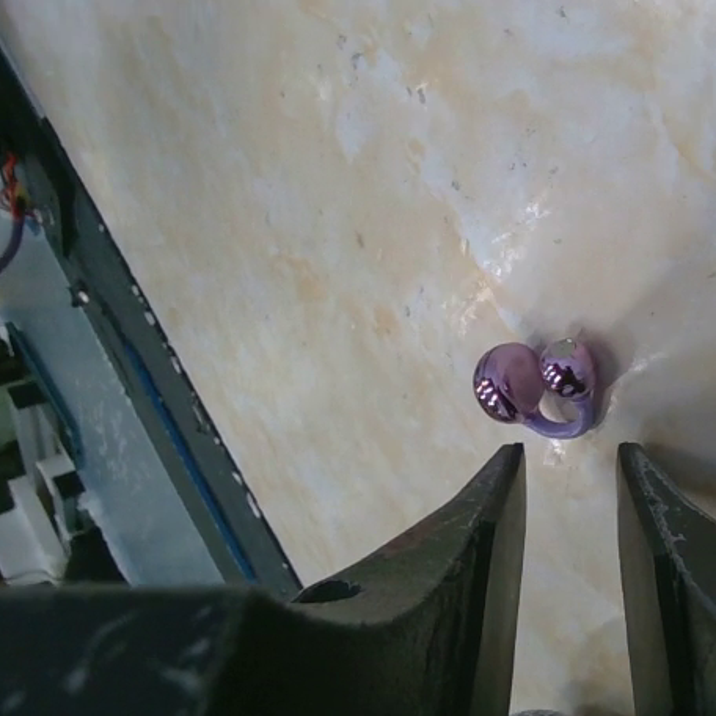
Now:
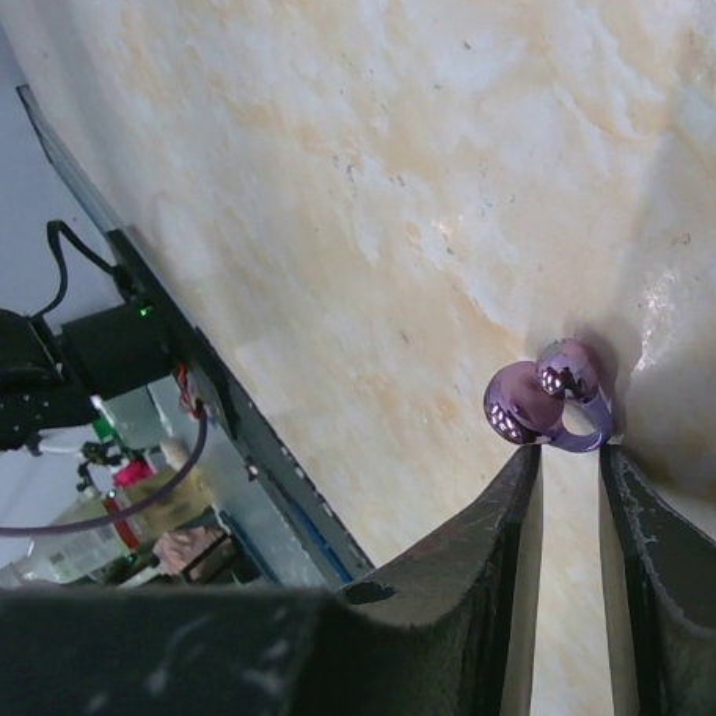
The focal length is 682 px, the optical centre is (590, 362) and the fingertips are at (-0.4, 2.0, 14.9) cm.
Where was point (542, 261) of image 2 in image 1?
[563, 236]
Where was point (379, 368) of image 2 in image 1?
[311, 256]
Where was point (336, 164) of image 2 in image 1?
[341, 43]
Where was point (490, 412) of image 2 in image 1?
[480, 381]
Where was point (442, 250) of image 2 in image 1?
[446, 180]
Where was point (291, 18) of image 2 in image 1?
out of view
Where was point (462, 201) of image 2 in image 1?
[491, 147]
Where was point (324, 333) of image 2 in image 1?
[247, 196]
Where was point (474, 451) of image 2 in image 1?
[404, 372]
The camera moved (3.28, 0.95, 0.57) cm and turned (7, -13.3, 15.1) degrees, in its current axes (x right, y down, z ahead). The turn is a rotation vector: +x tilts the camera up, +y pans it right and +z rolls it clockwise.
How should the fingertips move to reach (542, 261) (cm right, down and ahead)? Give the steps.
In image 1: (563, 236)
Lens distortion: small
Without the rotation = (563, 236) rotated by (-7, 13.3, -15.1) degrees = (699, 309)
Parallax in x = 699 - 542 = 157 px
Pixels from centre = 699 - 590 = 109 px
Depth = (focal length * move right - pixels from centre * move ahead) / parallax = (682 * 3.28 - 109 * 0.57) / 157 = (2236.96 - 62.13) / 157 = 2174.83 / 157 = 13.9 cm
Right of the camera = (x - centre x) * depth / focal length = (542 - 590) * 13.9 / 682 = -1.0 cm
Down from the camera = (y - centre y) * depth / focal length = (261 - 362) * 13.9 / 682 = -2.1 cm
From the fingertips = (right, down, depth) - fingertips = (-1.0, -2.1, 13.9) - (-0.4, 2.0, 14.9) = (-0.6, -4.1, -1.0) cm
Between the fingers? no
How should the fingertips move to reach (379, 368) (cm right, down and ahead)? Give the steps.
In image 1: (311, 256)
Lens distortion: small
Without the rotation = (311, 256) rotated by (-7, 13.3, -15.1) degrees = (476, 395)
Parallax in x = 476 - 379 = 97 px
Pixels from centre = 476 - 590 = -114 px
Depth = (focal length * move right - pixels from centre * move ahead) / parallax = (682 * 3.28 - (-114) * 0.57) / 97 = (2236.96 - (-64.98)) / 97 = 2301.94 / 97 = 23.7 cm
Right of the camera = (x - centre x) * depth / focal length = (379 - 590) * 23.7 / 682 = -7.3 cm
Down from the camera = (y - centre y) * depth / focal length = (368 - 362) * 23.7 / 682 = 0.2 cm
From the fingertips = (right, down, depth) - fingertips = (-7.3, 0.2, 23.7) - (-0.4, 2.0, 14.9) = (-6.9, -1.8, 8.8) cm
Between the fingers? no
